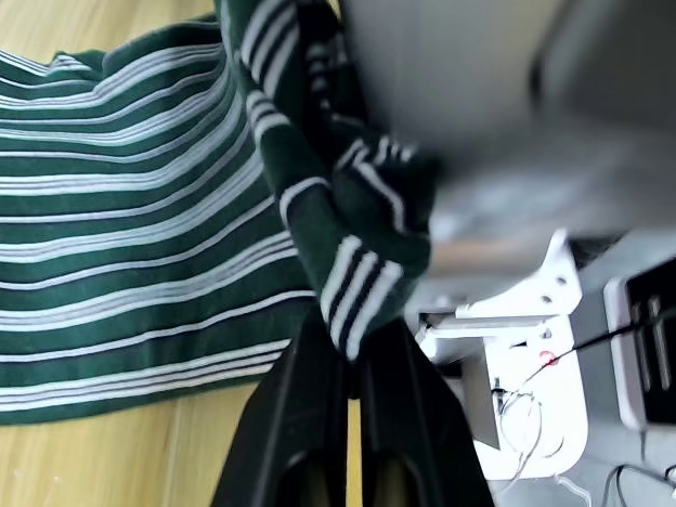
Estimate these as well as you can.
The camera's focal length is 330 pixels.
In the real scene, point (375, 206) and point (198, 415) are separated by 148 mm, point to point.
In the real scene, point (329, 347) and point (625, 91) are separated by 76 mm, point to point.
In the real scene, point (69, 348) and point (31, 366) are separated by 20 mm, point to point.
The depth at point (625, 91) is 64 mm.
The camera's distance to point (329, 347) comes out to 63 mm.
The depth at point (69, 348) is 169 mm.
Depth-wise, of point (198, 415) and point (375, 206), the nearer is point (375, 206).
